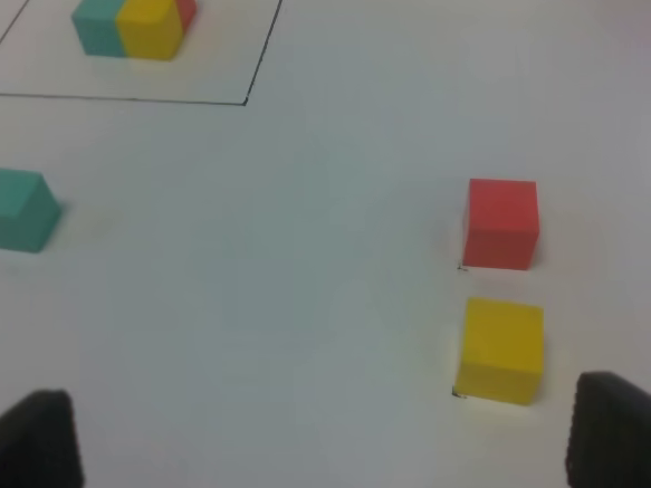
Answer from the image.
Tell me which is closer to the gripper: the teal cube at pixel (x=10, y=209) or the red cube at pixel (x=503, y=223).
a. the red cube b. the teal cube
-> a
